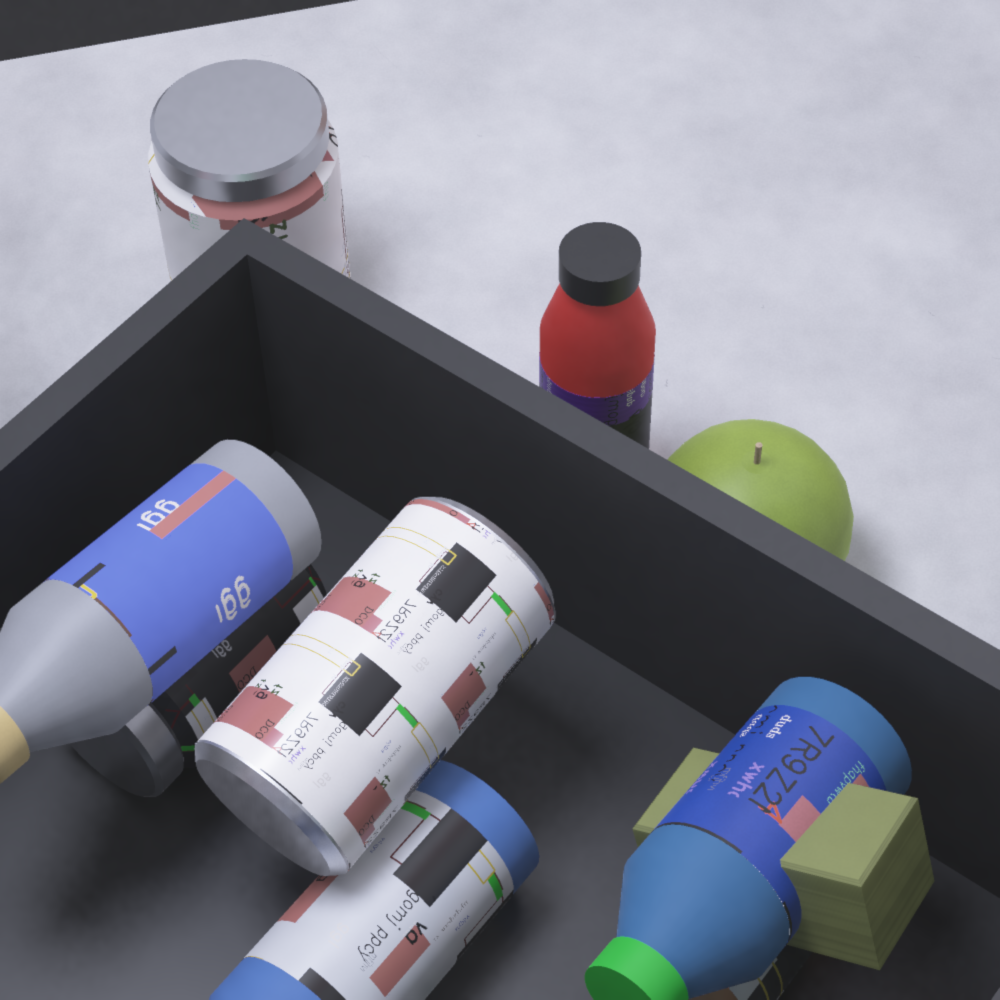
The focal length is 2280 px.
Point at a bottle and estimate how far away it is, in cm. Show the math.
Position in the image: (734, 843)
Opposite edges: (674, 806), (800, 906)
Span in pixels = √((800 - 674)² + (906 - 806)²) = 161 px
True span ≈ 5.0 cm
Distance from the camera = focal length · true span / span in pixels = 2280 · 5.0 / 161 = 70.8 cm
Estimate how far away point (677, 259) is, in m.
1.01
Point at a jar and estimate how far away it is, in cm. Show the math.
Position in the image: (246, 162)
Opposite edges: (152, 182), (339, 164)
Span in pixels = √((339 - 152)² + (182 - 164)²) = 188 px
True span ≈ 7.5 cm
Distance from the camera = focal length · true span / span in pixels = 2280 · 7.5 / 188 = 91.0 cm
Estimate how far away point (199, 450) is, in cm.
89.3
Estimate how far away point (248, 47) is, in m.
1.10
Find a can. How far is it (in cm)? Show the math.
Position in the image: (377, 684)
Opposite edges: (252, 830), (501, 531)
Span in pixels = √((501 - 252)² + (830 - 531)²) = 389 px
True span ≈ 13.3 cm
Distance from the camera = focal length · true span / span in pixels = 2280 · 13.3 / 389 = 78.0 cm
